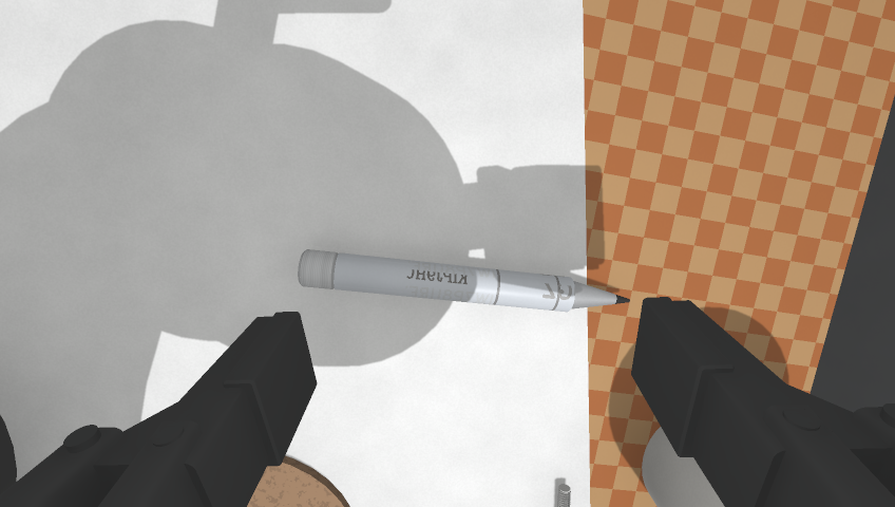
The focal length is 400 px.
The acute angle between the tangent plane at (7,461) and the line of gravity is 0°.
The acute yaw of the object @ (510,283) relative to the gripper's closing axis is 10°.
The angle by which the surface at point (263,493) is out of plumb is 90°.
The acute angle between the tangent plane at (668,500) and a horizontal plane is 84°.
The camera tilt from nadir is 9°.
